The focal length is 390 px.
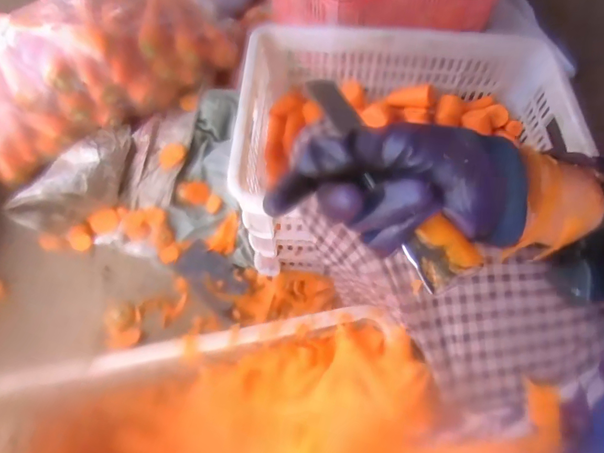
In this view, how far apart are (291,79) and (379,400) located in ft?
1.970

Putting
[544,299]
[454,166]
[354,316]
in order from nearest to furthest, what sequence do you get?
[454,166]
[544,299]
[354,316]

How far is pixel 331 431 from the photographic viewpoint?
0.436 m

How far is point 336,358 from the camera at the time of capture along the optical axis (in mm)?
453

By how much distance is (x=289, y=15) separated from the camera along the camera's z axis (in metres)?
0.978

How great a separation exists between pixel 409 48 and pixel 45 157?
77.8 centimetres

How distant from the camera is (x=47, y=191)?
2.386ft

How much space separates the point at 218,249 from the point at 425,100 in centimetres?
48.9

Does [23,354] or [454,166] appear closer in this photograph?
[454,166]

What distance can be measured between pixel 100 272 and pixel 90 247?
62 mm

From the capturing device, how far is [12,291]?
2.644 ft

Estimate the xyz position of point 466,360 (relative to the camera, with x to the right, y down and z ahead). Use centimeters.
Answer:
(13.3, 10.7, 31.9)

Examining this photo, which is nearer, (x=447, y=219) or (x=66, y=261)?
(x=447, y=219)

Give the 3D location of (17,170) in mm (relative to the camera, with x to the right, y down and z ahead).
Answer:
(-583, -118, 846)

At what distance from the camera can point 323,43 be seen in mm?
688

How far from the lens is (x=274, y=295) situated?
0.756 m

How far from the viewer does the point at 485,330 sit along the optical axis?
31.6cm

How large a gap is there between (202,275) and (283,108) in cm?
36.8

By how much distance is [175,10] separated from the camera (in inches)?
39.13

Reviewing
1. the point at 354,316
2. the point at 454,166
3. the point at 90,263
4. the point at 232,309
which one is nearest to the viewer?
the point at 454,166

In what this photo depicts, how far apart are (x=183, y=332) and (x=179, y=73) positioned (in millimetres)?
557

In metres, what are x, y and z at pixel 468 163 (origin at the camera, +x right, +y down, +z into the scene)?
(0.096, -0.036, 0.219)
